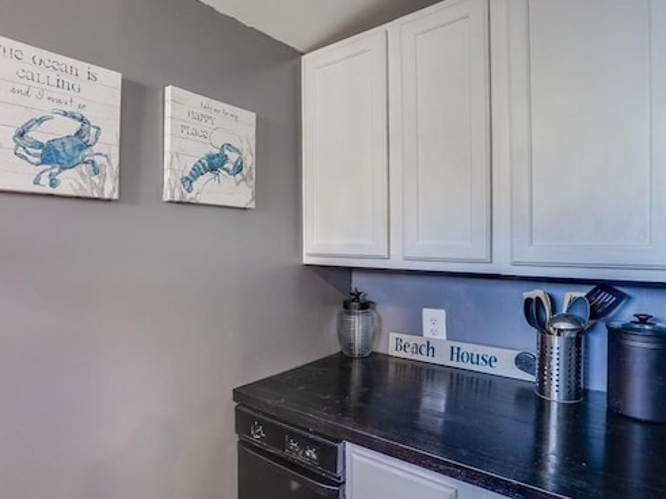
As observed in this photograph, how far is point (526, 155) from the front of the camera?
1.25m

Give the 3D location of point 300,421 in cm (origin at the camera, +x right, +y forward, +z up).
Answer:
(-11, 127, -54)

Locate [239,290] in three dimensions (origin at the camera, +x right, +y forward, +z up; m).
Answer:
(-0.35, 1.50, -0.15)

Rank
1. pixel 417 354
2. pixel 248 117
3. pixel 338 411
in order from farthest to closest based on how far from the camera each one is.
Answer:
pixel 417 354, pixel 248 117, pixel 338 411

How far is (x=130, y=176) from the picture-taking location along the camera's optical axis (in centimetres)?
118

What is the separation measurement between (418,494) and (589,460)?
0.42 m

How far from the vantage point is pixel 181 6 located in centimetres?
131

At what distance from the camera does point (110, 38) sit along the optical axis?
113 centimetres

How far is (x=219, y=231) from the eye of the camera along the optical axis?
1.43 meters

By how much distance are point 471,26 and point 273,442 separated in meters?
1.48

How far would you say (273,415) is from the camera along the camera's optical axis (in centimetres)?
135

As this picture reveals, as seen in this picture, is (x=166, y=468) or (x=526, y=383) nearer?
(x=166, y=468)

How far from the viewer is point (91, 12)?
1.09m

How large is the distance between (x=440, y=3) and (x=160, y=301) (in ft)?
4.36

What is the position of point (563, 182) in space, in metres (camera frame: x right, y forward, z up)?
(0.64, 1.19, 0.19)

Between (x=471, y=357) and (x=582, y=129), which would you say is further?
(x=471, y=357)

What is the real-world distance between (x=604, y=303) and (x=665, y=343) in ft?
0.76

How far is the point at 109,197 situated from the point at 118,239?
4.8 inches

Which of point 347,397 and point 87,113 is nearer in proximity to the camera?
point 87,113

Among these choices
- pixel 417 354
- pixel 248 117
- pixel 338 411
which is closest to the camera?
pixel 338 411

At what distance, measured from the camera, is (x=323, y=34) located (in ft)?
5.41

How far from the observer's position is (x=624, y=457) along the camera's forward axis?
1028 millimetres

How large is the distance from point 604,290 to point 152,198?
148 centimetres
